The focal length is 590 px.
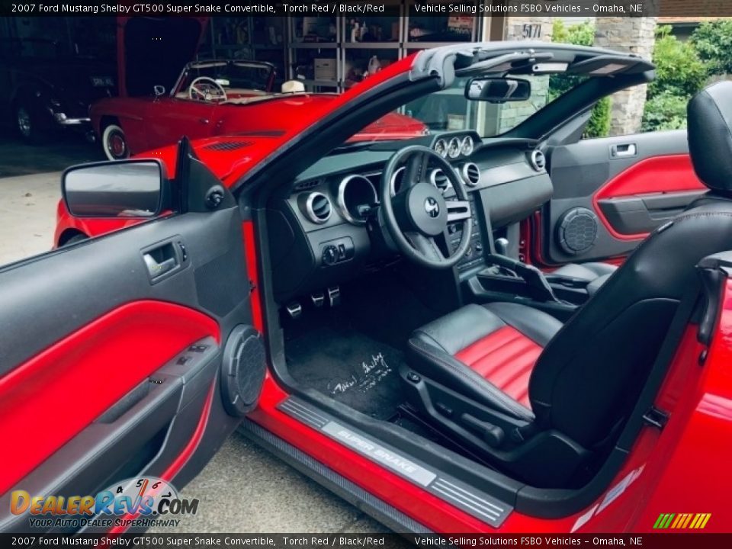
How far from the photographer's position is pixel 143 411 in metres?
1.51

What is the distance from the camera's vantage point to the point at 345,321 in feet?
9.48

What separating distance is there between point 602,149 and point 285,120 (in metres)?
2.91

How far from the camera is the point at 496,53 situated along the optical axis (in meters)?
1.58

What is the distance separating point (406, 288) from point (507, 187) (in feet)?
2.49

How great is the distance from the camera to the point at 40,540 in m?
1.23

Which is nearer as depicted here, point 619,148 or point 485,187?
point 485,187

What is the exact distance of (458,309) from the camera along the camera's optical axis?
2.42 m

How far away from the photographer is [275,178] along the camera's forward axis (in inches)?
78.8

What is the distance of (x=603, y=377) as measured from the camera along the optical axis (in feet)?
4.79

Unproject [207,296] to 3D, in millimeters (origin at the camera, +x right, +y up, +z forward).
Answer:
(-489, -69, 1831)

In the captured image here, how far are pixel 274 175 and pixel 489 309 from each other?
3.29 ft

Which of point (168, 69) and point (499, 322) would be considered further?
point (168, 69)

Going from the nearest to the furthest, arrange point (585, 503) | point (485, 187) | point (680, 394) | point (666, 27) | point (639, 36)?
point (680, 394) < point (585, 503) < point (485, 187) < point (639, 36) < point (666, 27)

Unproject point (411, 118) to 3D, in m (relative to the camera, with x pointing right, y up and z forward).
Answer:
(0.40, 1.36, 5.19)

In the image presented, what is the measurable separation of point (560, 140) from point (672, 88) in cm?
810

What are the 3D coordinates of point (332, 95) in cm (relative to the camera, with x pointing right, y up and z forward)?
(-37, 192, 638)

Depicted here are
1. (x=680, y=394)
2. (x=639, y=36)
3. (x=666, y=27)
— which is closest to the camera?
(x=680, y=394)

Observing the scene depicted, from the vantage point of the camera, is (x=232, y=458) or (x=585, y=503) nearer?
(x=585, y=503)

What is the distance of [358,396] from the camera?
246 centimetres

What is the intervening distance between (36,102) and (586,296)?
29.3ft

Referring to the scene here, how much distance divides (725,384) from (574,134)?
2.53 metres

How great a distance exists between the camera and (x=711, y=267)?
111 cm
